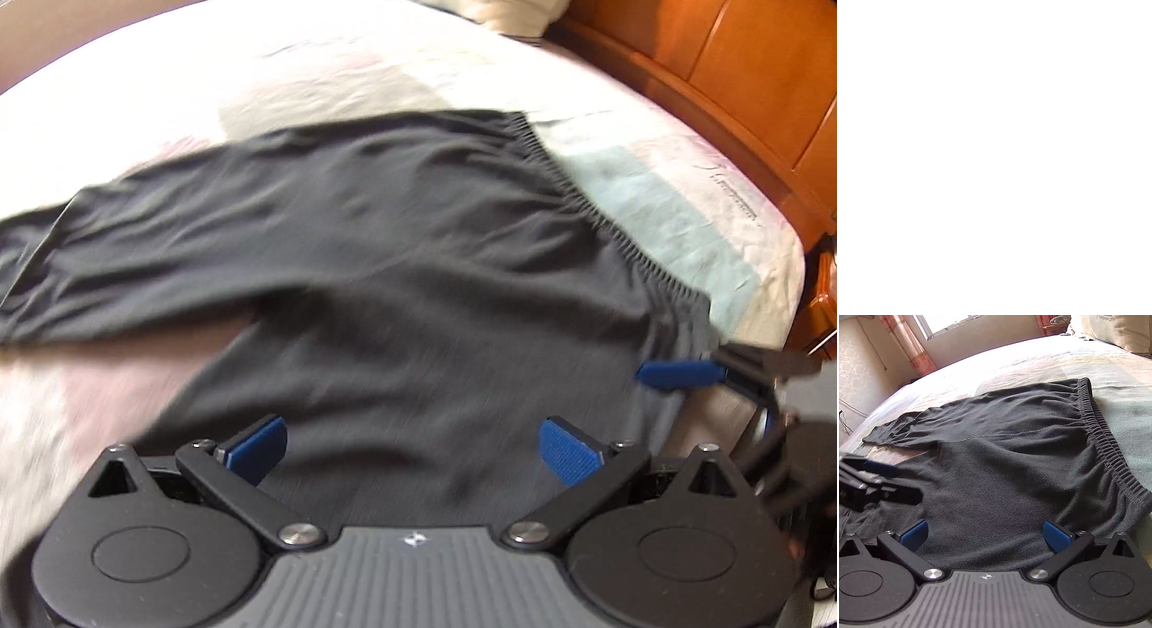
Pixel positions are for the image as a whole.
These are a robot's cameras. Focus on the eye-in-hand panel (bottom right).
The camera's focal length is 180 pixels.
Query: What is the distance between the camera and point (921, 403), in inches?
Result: Approximately 23.8 in.
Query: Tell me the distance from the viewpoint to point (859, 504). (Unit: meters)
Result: Approximately 0.093 m.
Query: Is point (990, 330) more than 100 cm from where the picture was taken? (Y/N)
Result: Y.
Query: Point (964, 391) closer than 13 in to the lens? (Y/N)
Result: N.
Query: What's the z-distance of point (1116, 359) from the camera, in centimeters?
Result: Approximately 37.2 cm.
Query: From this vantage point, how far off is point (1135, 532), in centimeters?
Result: Approximately 10.8 cm.
